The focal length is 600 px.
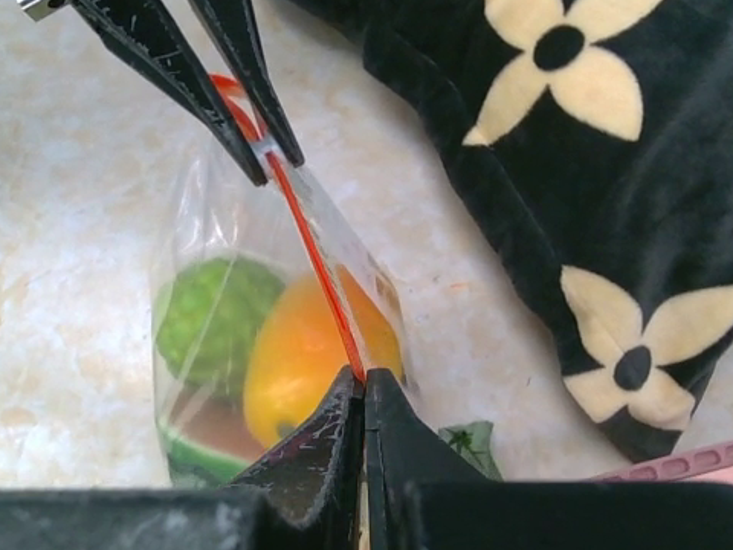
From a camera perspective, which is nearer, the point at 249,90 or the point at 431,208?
the point at 249,90

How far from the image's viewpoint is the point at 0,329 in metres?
0.421

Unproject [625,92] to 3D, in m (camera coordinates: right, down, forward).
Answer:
(0.163, -0.115, 0.373)

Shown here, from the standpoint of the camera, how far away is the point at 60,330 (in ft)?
1.390

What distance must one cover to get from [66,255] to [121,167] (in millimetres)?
94

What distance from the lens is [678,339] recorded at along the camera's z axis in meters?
0.374

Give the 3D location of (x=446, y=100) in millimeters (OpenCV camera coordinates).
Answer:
(63, -136, 469)

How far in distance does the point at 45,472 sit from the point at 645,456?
0.390 meters

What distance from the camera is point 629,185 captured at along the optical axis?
36.1cm

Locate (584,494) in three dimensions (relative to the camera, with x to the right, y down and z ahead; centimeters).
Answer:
(1.3, 1.3, 3.4)

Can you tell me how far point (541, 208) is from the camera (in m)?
0.406

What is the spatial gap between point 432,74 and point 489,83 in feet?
0.208

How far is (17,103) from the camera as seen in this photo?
1.765 ft

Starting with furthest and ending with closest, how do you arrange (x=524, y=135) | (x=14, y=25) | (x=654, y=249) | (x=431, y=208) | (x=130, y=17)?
(x=14, y=25) > (x=431, y=208) > (x=524, y=135) > (x=654, y=249) > (x=130, y=17)

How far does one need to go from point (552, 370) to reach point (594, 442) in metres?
0.059

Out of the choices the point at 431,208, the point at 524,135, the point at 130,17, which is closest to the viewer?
the point at 130,17

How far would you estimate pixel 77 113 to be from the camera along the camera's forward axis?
21.12 inches

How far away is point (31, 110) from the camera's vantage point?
53.4 cm

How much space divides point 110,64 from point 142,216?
187 millimetres

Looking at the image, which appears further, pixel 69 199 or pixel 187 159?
pixel 187 159

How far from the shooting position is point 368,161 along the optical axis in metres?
0.535

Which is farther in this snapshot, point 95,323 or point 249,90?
point 95,323

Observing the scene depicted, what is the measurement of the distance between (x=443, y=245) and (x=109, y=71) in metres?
0.356
